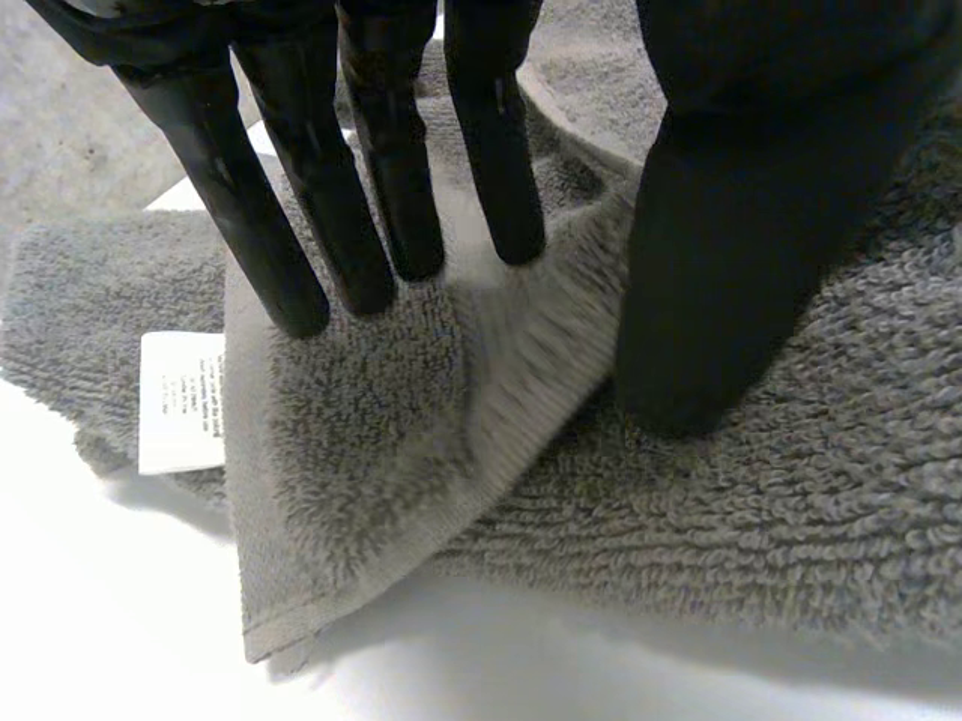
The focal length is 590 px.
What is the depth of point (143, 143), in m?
0.704
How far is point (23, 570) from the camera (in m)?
0.207
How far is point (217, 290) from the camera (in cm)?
19.2
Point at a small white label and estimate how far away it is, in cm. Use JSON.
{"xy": [182, 364], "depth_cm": 17.4}
